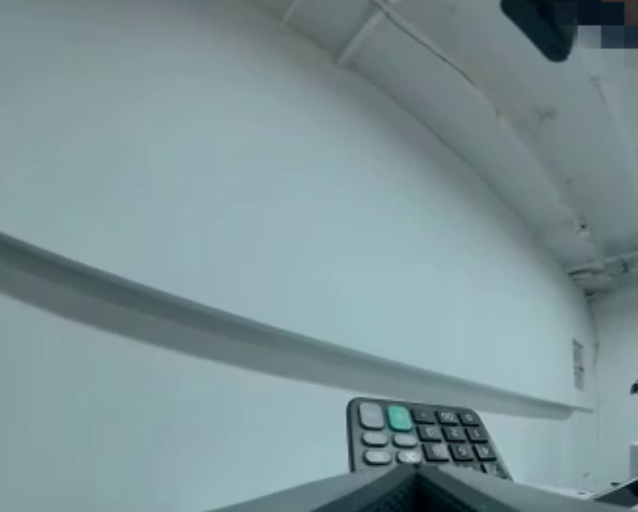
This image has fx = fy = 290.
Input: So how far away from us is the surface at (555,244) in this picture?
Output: 2.205 meters.
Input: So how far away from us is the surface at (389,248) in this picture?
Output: 1.278 meters.
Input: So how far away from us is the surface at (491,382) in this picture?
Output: 1.293 meters.
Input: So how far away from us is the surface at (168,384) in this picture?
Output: 0.866 meters.
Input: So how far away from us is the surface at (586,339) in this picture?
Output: 2.227 meters.
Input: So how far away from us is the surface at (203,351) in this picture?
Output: 0.950 meters.
